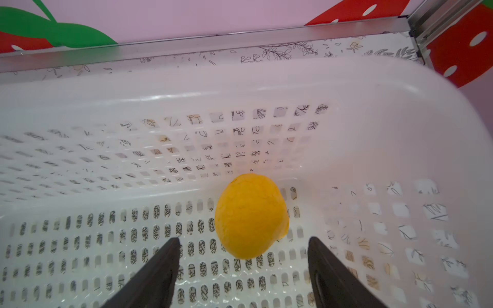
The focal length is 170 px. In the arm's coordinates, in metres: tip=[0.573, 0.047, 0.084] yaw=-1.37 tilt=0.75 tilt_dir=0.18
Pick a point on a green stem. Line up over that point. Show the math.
Green stem: at (52, 18)
Where the gripper would land: (241, 242)
Offset right in the picture ≈ -0.201 m
Offset up in the picture ≈ 0.200 m
Picture right, in the arm's axes = (cos(yaw), sin(yaw)) = (cos(-1.37), sin(-1.37)) = (0.199, -0.980)
Picture up, in the arm's axes = (-sin(yaw), cos(yaw)) = (0.980, 0.199)
Move = offset right · picture right + offset up · picture up = -0.201 · (0.199, -0.980) + 0.200 · (0.980, 0.199) = (0.156, 0.237) m
Goal = tip + move = (0.573, 0.047) + (0.156, 0.237) = (0.729, 0.284) m
Length of the move = √(0.156² + 0.237²) = 0.284 m
Lined up already (within 0.02 m)? 0.284 ≥ 0.02, so no
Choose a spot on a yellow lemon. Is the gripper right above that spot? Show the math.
Yellow lemon: at (252, 218)
Where the gripper would land: (241, 242)
Offset right in the picture ≈ 0.007 m
Offset up in the picture ≈ 0.013 m
Picture right, in the arm's axes = (cos(yaw), sin(yaw)) = (cos(-1.37), sin(-1.37)) = (0.199, -0.980)
Picture up, in the arm's axes = (-sin(yaw), cos(yaw)) = (0.980, 0.199)
Move = offset right · picture right + offset up · picture up = 0.007 · (0.199, -0.980) + 0.013 · (0.980, 0.199) = (0.014, -0.004) m
Goal = tip + move = (0.573, 0.047) + (0.014, -0.004) = (0.587, 0.043) m
Length of the move = √(0.014² + (-0.004)²) = 0.015 m
Lined up (within 0.02 m)? 0.015 < 0.02, so yes
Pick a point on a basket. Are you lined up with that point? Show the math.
Basket: at (124, 150)
Where the gripper would land: (241, 242)
Offset right in the picture ≈ -0.067 m
Offset up in the picture ≈ 0.049 m
Picture right, in the arm's axes = (cos(yaw), sin(yaw)) = (cos(-1.37), sin(-1.37)) = (0.199, -0.980)
Picture up, in the arm's axes = (-sin(yaw), cos(yaw)) = (0.980, 0.199)
Move = offset right · picture right + offset up · picture up = -0.067 · (0.199, -0.980) + 0.049 · (0.980, 0.199) = (0.035, 0.075) m
Goal = tip + move = (0.573, 0.047) + (0.035, 0.075) = (0.608, 0.122) m
Length of the move = √(0.035² + 0.075²) = 0.083 m
Lined up (within 0.02 m)? 0.083 ≥ 0.02, so no
